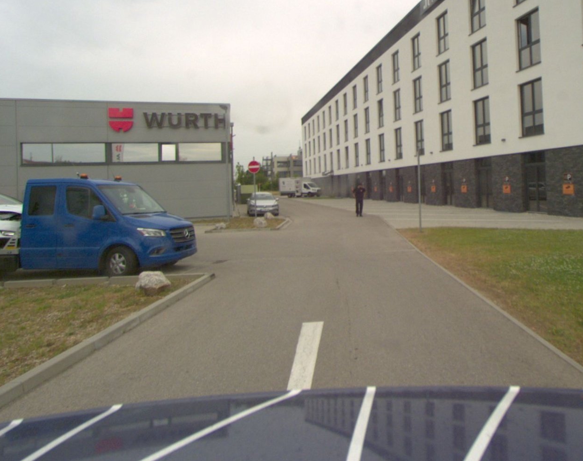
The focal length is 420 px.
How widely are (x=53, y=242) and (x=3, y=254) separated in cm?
113

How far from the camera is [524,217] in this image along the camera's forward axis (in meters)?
17.4

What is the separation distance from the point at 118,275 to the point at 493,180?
18.0 metres

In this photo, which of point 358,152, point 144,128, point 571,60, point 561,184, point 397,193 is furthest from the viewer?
point 358,152

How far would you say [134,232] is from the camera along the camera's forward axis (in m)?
9.89

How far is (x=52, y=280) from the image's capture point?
11.7 meters

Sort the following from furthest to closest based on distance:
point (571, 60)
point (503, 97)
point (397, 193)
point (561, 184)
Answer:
point (397, 193) > point (503, 97) > point (561, 184) > point (571, 60)

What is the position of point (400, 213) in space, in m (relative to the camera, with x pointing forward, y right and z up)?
(23.80, 6.47, 0.97)

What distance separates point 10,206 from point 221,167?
1346 cm

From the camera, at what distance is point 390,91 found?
112 ft

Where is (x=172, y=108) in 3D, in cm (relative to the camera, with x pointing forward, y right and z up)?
(2458, -627, 684)

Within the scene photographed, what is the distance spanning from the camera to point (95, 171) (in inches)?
965

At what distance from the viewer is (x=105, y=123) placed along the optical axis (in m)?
24.3

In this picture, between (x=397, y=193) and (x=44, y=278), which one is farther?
(x=397, y=193)

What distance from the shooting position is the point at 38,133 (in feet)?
78.8

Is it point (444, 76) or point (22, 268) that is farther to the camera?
point (444, 76)

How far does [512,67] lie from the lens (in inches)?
711

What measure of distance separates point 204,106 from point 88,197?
15.9 meters

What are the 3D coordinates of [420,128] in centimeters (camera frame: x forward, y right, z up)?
(2990, 983, 758)

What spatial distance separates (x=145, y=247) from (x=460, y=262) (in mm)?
6755

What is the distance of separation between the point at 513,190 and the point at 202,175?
16.8 meters

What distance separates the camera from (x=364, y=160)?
43.1 meters

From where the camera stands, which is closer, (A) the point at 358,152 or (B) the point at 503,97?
(B) the point at 503,97
